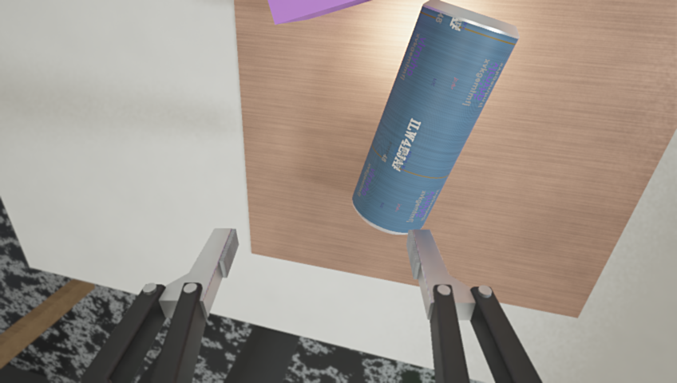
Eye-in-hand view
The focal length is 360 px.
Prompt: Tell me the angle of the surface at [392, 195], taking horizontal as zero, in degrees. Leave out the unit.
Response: 8

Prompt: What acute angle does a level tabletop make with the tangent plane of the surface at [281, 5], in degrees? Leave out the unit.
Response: 0

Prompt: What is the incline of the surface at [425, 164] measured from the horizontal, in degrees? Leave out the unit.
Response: 15

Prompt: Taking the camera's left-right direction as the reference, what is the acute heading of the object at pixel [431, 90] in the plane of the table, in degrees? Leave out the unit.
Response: 73

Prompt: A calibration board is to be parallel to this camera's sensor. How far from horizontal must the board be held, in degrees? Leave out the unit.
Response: 30

